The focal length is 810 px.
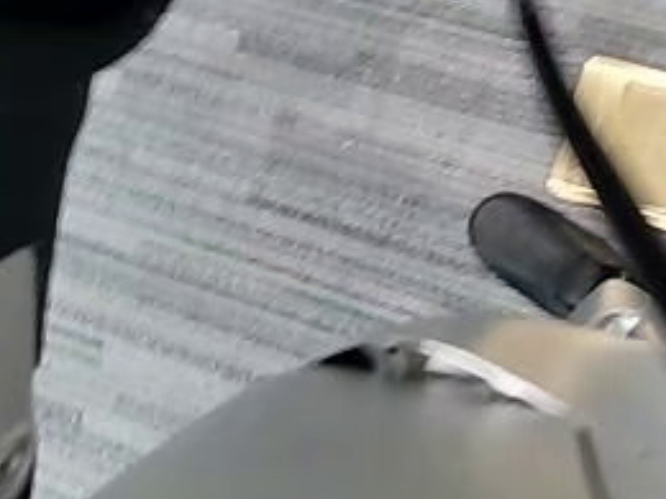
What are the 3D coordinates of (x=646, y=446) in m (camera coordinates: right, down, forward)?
(0.046, 0.029, 0.119)

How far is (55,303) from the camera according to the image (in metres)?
0.651

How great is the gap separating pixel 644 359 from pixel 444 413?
0.040m

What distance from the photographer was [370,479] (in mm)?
111

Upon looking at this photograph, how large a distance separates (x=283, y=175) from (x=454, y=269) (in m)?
0.147

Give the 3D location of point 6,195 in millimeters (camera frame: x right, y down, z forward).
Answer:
(-27, -5, 68)

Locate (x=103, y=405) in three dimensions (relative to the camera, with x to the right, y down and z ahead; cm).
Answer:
(-17.1, 11.6, 63.6)

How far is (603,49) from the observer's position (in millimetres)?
560

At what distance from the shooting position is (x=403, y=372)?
13.6 cm

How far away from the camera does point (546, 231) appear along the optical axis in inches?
21.30

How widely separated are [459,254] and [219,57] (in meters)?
0.240

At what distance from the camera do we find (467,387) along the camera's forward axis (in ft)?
0.396

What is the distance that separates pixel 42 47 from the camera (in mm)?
58

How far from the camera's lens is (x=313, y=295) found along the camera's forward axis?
599 millimetres

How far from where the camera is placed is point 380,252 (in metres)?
0.588

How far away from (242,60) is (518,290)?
0.272m

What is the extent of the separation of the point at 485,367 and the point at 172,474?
0.156 ft

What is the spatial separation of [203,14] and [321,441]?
559 mm
